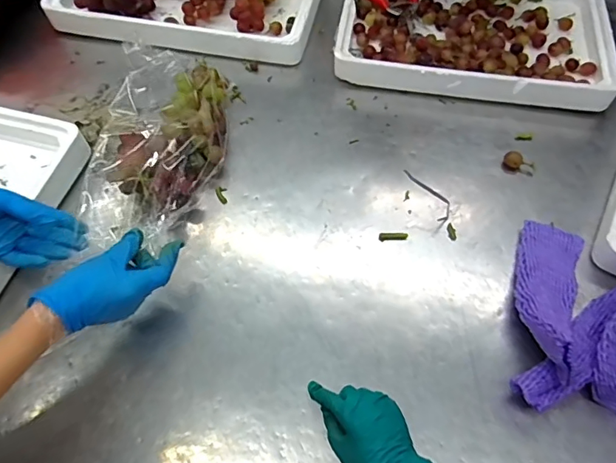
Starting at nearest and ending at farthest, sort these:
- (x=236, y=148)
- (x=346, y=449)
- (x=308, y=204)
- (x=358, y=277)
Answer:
(x=346, y=449) < (x=358, y=277) < (x=308, y=204) < (x=236, y=148)

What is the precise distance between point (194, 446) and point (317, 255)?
27.7 cm

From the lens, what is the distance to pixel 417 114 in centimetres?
81.5

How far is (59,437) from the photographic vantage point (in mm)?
570

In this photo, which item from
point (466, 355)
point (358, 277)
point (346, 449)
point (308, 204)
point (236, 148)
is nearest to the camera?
point (346, 449)

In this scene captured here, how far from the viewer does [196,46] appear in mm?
883

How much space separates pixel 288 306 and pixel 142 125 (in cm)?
32.2

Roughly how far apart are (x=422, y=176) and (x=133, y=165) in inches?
16.64

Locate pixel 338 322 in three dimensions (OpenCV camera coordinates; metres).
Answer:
(0.042, 0.117, 0.616)

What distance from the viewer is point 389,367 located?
1.922ft

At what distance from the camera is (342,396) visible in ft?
1.742

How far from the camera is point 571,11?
0.931 m

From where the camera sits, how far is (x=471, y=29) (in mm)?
898

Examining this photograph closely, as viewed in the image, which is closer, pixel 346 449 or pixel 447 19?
pixel 346 449

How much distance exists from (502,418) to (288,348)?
26.9cm

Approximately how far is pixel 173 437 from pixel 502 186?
57.0 cm

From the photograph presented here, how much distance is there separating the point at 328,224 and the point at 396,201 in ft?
0.368

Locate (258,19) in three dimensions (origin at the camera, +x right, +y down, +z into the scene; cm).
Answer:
(-8.9, -39.4, 88.4)

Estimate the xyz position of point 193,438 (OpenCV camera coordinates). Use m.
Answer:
(-0.129, 0.236, 0.559)

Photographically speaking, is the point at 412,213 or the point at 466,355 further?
the point at 412,213

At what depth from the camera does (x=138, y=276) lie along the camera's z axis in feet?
1.782

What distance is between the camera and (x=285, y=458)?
1.772ft

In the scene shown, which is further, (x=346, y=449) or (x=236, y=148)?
(x=236, y=148)
